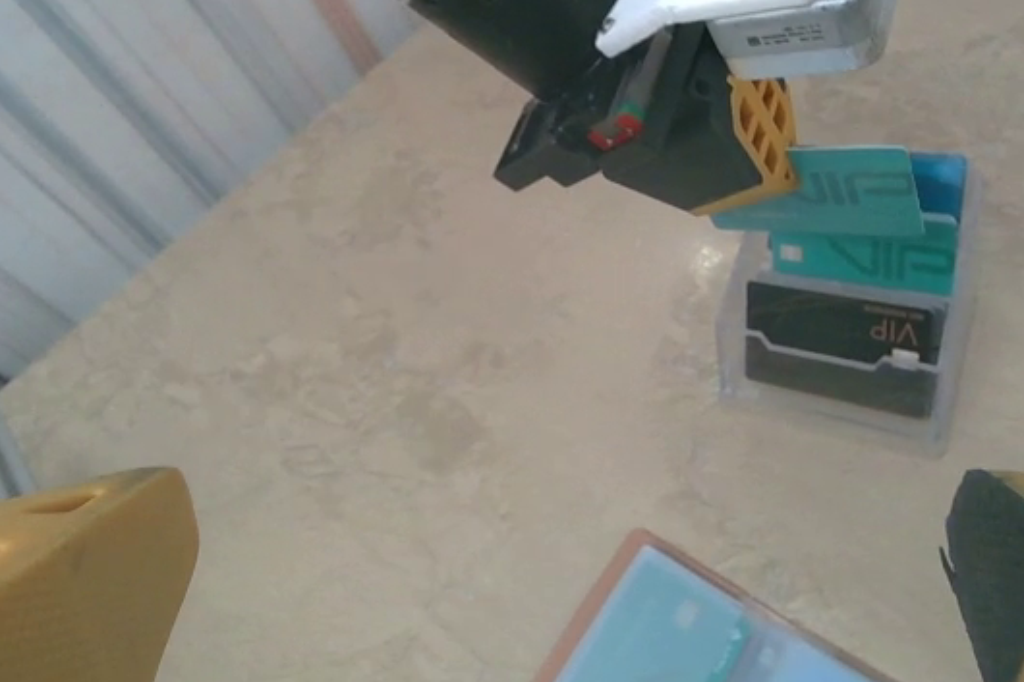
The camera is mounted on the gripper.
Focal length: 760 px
Jaw opening for the thin credit card @ (x=862, y=331)?
[1] 0.6 centimetres [2] 2.9 centimetres [3] 1.1 centimetres [4] 1.8 centimetres
Answer:
2
How much does the thin credit card @ (x=862, y=331) measure along its longest side?
[1] 2.0 centimetres [2] 8.8 centimetres [3] 4.2 centimetres
Answer:
2
Tell me how far into the scene the teal credit card @ (x=669, y=636) sits, measured from the camera.
[1] 15.8 centimetres [2] 64.0 centimetres [3] 31.8 centimetres [4] 7.9 centimetres
Answer:
3
What's the depth of the thin credit card @ (x=862, y=331) in this frame?
[1] 7.4 centimetres [2] 34.7 centimetres [3] 75.2 centimetres [4] 16.0 centimetres
Answer:
2
